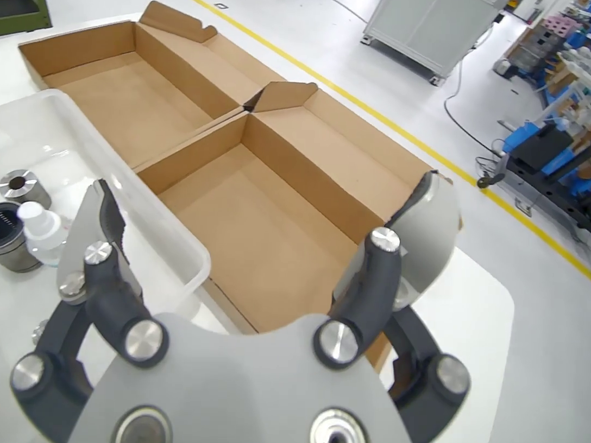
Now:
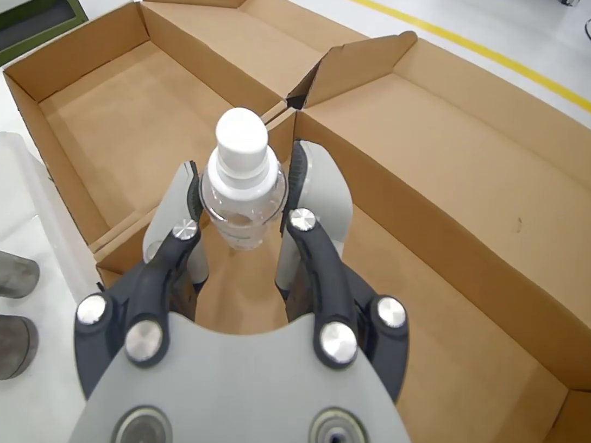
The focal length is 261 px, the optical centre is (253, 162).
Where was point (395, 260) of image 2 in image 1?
[297, 202]
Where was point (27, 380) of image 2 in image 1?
[43, 270]
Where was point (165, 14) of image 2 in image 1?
[157, 36]
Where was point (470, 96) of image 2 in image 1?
[344, 125]
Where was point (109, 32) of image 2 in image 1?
[107, 38]
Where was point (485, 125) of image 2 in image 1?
[350, 141]
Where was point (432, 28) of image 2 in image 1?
[337, 87]
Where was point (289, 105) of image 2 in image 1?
[244, 109]
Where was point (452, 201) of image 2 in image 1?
[324, 165]
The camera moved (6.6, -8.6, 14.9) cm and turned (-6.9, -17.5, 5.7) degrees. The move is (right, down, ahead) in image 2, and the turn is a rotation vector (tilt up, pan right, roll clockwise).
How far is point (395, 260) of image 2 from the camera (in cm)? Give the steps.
In image 1: (297, 202)
Lens distortion: small
Corrected for the turn = (297, 202) rotated by (6.9, 17.5, -5.7) degrees = (388, 163)
Parallax in y = 163 − 260 = -97 px
Pixels from centre = 163 − 162 = 1 px
Depth = (focal length × move down − pixels from centre × move ahead) / parallax = (261 × (-8.6) − 1 × 14.9) / (-97) = (-2244.6 − 14.9) / (-97) = -2259.5 / (-97) = 23.3 cm
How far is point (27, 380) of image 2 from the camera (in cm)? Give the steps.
In image 1: (43, 270)
Lens distortion: too large to triangulate
Depth by eye ≈ 20.2 cm
